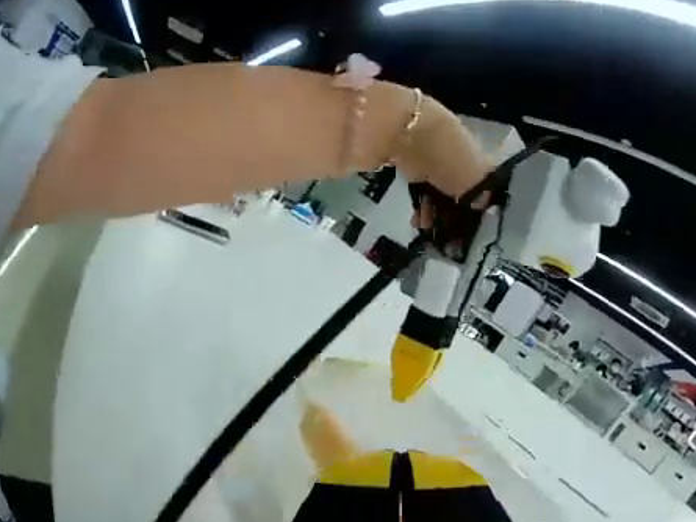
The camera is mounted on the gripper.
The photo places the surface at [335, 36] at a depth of 328 centimetres.
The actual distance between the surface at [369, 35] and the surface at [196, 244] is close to 349 centimetres.
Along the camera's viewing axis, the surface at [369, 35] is 296 centimetres out.
